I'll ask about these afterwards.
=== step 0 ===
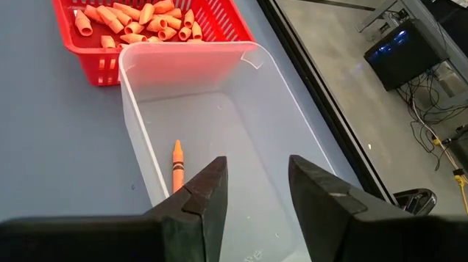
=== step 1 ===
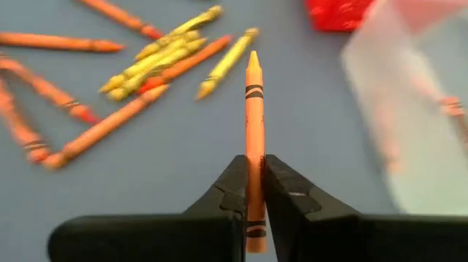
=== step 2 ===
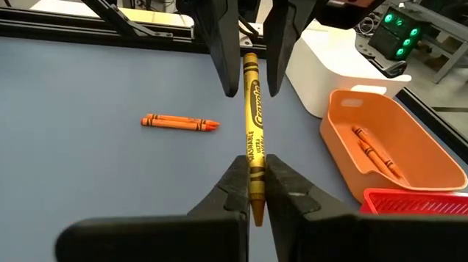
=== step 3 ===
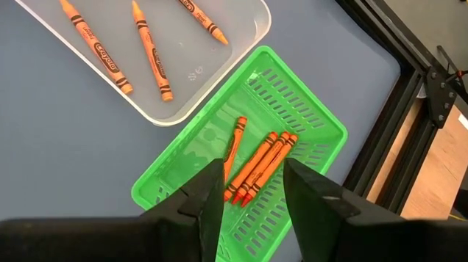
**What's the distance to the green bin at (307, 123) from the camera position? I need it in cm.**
The camera is 23.4 centimetres from the green bin at (307, 123).

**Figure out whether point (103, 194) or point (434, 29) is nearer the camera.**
Point (103, 194) sits closer.

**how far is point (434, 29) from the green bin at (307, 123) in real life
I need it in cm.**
Close to 26.7 centimetres.

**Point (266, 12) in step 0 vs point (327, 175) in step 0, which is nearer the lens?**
Pretty sure it's point (327, 175) in step 0.

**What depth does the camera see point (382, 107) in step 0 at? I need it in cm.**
It's roughly 206.7 centimetres from the lens.

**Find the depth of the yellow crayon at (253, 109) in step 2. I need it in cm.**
Around 12.0 centimetres.

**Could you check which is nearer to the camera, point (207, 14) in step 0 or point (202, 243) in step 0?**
I'd say point (202, 243) in step 0.

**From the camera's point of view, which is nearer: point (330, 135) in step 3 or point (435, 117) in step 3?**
point (330, 135) in step 3

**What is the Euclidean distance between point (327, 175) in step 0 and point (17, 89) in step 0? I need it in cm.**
The distance is about 21.3 centimetres.

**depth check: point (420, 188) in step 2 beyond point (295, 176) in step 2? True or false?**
true

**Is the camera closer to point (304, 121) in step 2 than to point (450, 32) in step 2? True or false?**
true

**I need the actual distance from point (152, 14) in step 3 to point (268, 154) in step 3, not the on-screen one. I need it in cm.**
That's roughly 17.3 centimetres.

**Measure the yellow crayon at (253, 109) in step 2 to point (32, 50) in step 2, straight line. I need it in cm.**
Straight line: 43.1 centimetres.

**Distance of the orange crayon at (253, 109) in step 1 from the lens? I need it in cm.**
Depth: 11.2 centimetres.

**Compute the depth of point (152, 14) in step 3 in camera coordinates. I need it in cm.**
Roughly 22.0 centimetres from the viewpoint.

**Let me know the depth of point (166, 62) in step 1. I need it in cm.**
Approximately 19.0 centimetres.

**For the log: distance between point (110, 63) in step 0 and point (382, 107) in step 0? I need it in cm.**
Roughly 236.1 centimetres in a straight line.

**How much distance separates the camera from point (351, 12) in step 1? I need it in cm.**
22.1 centimetres or so.

